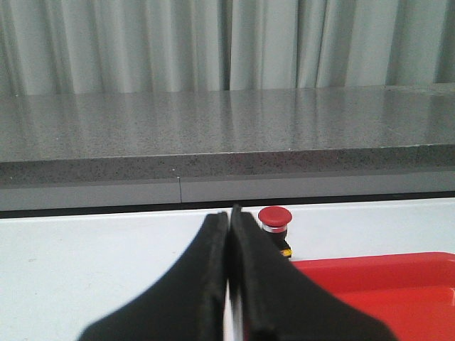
Prompt: For this image, determine the depth of the red tray at pixel [407, 290]. Use millimetres.
Response: The range from the camera to the red tray at pixel [407, 290] is 383 mm.

Prompt: Give me the depth of the red button at pixel [274, 216]. Use millimetres.
Response: From the viewpoint of this photo, the red button at pixel [274, 216] is 399 mm away.

Prompt: The red button at pixel [274, 216] — how wide is it in reality in millimetres?
Response: To grasp the red button at pixel [274, 216], the gripper must open about 38 mm.

Prompt: how far apart the red button at pixel [274, 216] and the red tray at pixel [407, 290]
Use millimetres.
Response: In the real scene, the red button at pixel [274, 216] and the red tray at pixel [407, 290] are separated by 163 mm, point to point.

